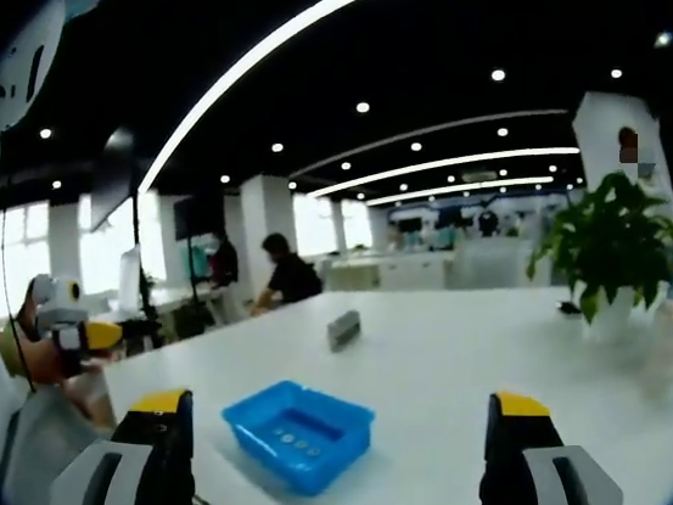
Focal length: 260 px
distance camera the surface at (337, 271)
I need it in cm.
Maybe 358.5 centimeters.
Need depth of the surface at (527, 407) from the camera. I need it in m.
Depth: 0.070 meters.
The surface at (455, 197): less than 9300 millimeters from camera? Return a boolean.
true
